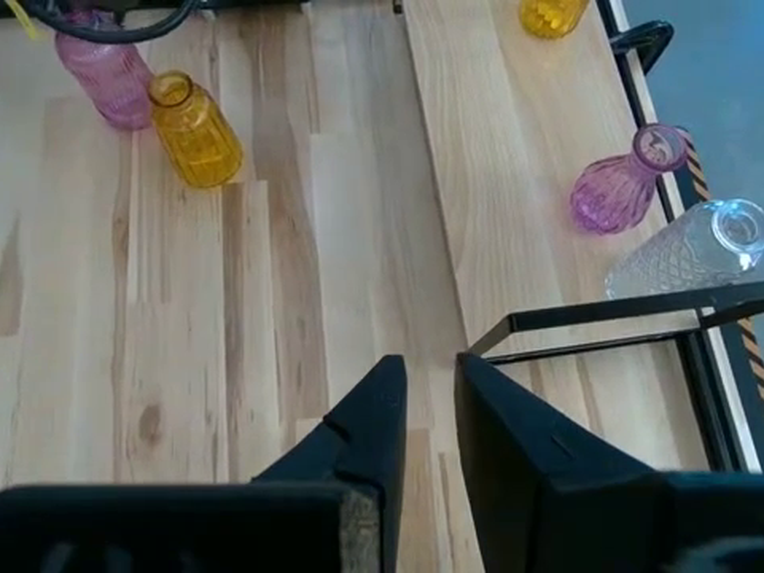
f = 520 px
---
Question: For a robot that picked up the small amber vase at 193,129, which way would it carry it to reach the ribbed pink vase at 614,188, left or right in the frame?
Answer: right

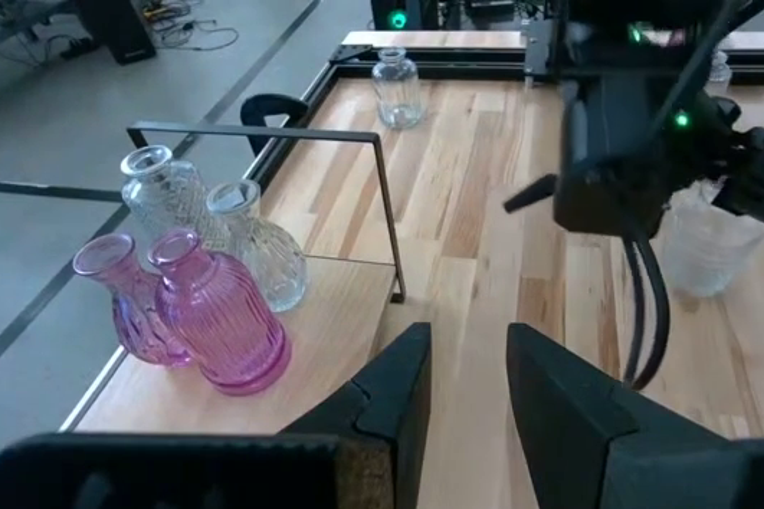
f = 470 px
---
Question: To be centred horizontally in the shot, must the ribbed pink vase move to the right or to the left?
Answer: right

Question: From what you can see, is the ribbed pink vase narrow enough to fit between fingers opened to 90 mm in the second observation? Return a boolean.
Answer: True

